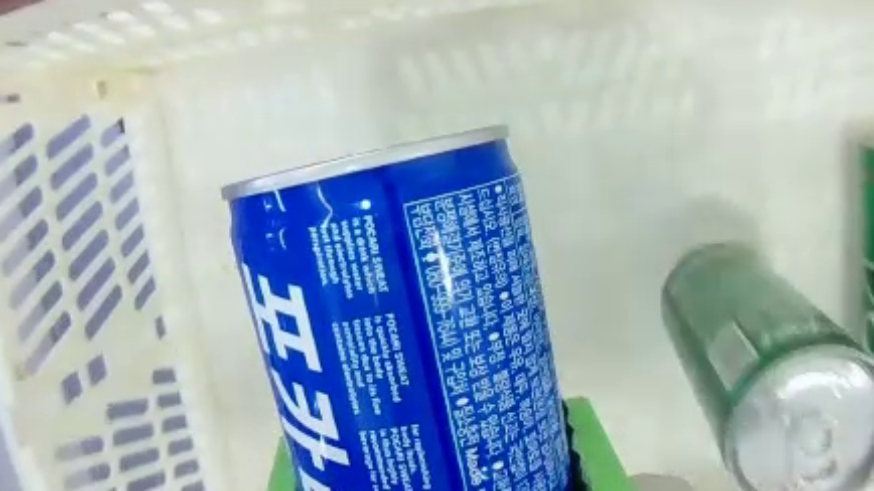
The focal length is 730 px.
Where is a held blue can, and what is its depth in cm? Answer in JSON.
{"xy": [409, 409], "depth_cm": 11.4}
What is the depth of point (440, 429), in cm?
11.5
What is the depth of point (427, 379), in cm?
11.3
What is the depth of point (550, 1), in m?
0.280
